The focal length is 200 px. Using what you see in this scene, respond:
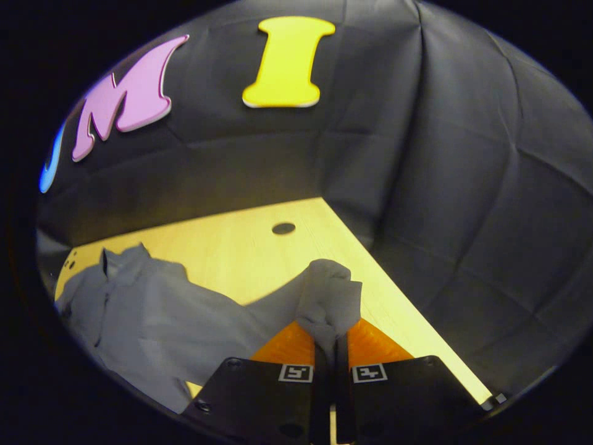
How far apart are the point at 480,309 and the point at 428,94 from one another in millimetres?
663

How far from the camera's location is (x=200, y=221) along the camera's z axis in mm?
501

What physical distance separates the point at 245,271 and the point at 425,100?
0.59m

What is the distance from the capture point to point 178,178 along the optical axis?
1.354ft

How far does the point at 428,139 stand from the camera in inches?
13.96

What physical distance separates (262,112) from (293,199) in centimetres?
28.6

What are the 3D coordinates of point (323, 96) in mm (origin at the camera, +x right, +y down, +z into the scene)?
(48, -320, 356)

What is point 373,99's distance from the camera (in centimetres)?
37.0

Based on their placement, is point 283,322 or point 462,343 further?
point 462,343

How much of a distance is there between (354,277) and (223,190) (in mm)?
388

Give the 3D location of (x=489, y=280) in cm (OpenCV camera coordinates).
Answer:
(46.8, 16.3, 29.0)

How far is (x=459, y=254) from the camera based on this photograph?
35.8 centimetres

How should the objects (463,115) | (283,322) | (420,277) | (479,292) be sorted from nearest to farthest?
(283,322), (463,115), (479,292), (420,277)

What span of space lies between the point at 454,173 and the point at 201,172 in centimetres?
58.9

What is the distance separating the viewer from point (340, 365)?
2.59 inches

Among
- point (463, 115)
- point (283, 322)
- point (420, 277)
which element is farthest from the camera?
point (420, 277)

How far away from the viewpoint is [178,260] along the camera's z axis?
1.172 feet

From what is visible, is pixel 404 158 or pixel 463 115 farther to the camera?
pixel 404 158

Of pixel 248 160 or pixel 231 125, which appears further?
pixel 248 160

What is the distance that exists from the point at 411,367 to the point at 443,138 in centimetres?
49.2

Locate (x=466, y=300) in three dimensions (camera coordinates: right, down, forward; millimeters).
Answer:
(449, 242, 344)

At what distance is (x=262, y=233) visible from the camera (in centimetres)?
42.7

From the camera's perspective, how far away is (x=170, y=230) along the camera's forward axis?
1.542 feet
